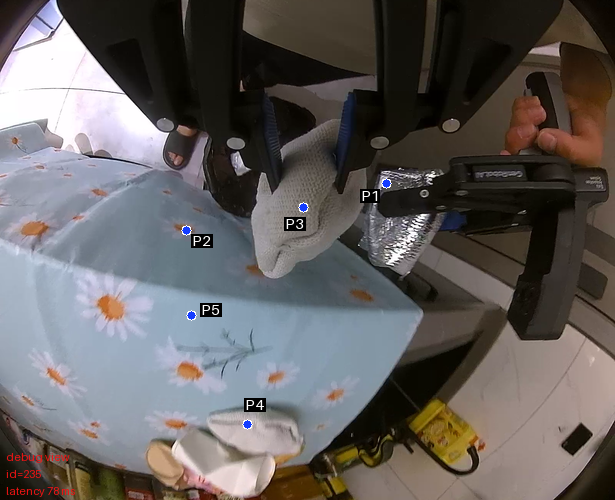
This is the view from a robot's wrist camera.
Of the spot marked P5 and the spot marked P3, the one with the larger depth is the spot marked P5.
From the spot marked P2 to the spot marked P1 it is 19.1 cm.
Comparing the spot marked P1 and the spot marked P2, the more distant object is the spot marked P2.
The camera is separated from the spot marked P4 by 16.0 cm.
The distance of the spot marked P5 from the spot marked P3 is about 9.6 cm.
